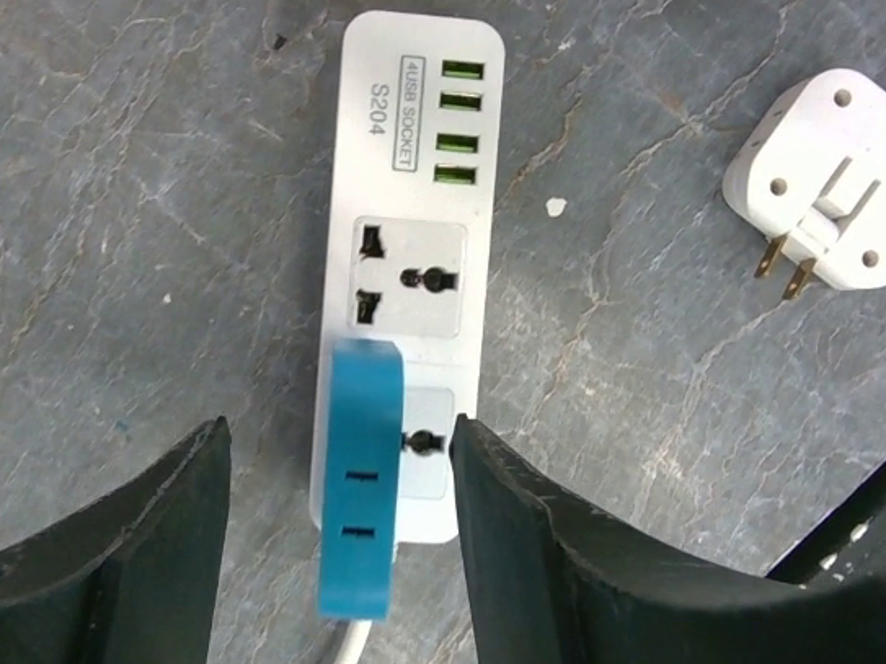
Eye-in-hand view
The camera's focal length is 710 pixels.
- Which side border of the image, left or right, has less space between it and the white adapter seen at x=842, y=175?
1: left 2: right
- 2
- Which direction, right or left, would you tug the white adapter seen at x=842, y=175 to get it farther from the middle of the image?
1: left 2: right
- 2
